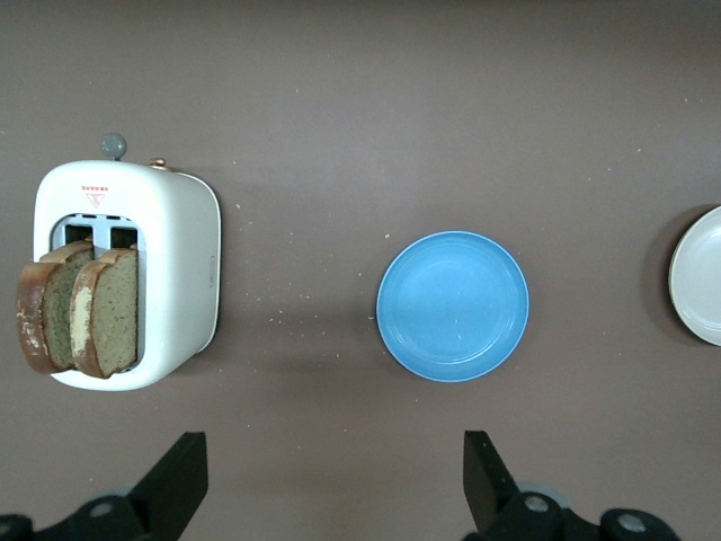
Stitching this image onto the right end of a panorama, would the white toaster sit nearer the stitch line than the far edge? Yes
To place a caption next to the white toaster outside the gap between the white toaster and the gripper, should it sit to the left or right of the white toaster? Left
